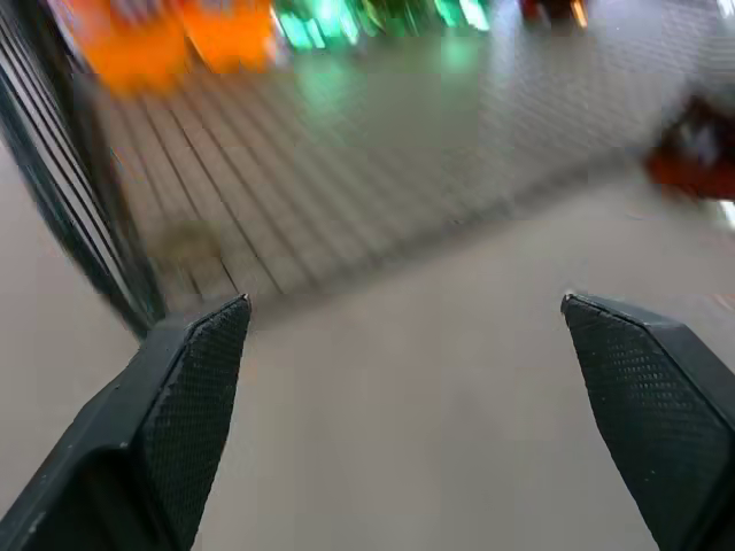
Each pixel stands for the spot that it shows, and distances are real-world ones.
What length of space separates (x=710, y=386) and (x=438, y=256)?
0.122m

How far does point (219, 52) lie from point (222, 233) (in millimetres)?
155

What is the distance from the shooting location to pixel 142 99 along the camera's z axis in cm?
29.8

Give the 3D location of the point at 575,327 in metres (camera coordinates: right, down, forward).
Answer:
(0.044, 0.011, 0.096)

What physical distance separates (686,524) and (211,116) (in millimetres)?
289

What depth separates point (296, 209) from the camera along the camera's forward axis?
0.675 ft

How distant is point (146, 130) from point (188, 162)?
5.5 cm

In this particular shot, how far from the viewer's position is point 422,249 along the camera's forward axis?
7.24 inches

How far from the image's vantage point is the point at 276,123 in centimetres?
26.5

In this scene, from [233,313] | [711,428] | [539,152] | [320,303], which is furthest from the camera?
[539,152]

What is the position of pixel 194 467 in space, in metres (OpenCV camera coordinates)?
(-0.027, 0.029, 0.068)

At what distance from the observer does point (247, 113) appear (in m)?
0.277

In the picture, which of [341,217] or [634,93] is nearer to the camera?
[341,217]

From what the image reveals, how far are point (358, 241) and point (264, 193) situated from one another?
58 millimetres

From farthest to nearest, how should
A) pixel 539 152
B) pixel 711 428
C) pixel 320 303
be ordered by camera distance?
pixel 539 152
pixel 320 303
pixel 711 428

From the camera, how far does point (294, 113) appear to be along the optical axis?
0.274 meters

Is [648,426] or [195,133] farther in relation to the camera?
[195,133]

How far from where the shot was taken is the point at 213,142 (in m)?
0.253

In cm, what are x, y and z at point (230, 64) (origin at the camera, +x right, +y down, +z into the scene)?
(-9.1, -13.8, 29.3)

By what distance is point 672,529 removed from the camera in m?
0.066

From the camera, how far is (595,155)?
9.06 inches

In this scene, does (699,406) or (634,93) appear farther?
(634,93)

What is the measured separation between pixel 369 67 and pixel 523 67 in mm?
110
